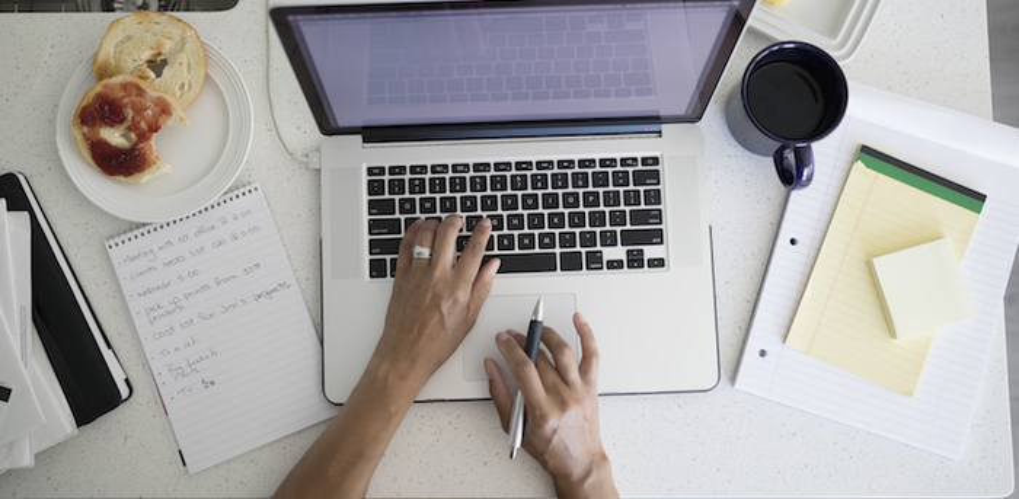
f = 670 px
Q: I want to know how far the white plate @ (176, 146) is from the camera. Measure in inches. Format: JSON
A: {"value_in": 24.3}
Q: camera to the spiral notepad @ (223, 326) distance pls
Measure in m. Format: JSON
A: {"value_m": 0.610}
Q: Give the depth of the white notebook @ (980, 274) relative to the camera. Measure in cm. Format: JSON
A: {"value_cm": 60.6}
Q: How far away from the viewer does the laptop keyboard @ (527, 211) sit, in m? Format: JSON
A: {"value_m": 0.603}
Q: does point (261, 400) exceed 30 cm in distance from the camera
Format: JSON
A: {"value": true}
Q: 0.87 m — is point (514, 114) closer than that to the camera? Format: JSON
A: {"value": true}
